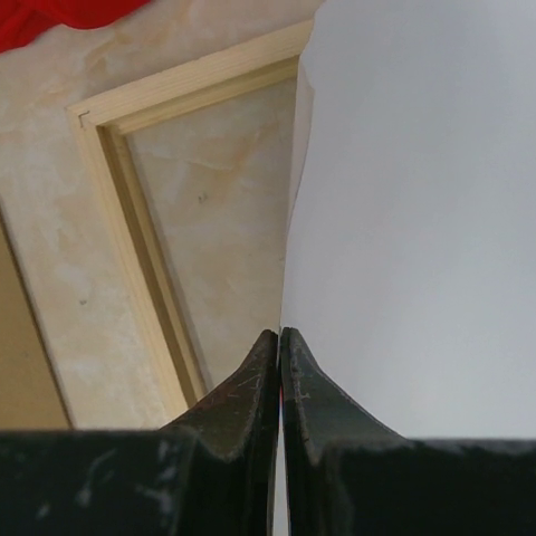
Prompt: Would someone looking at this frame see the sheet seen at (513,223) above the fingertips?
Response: Yes.

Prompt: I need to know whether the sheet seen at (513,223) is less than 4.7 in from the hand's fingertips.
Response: No.

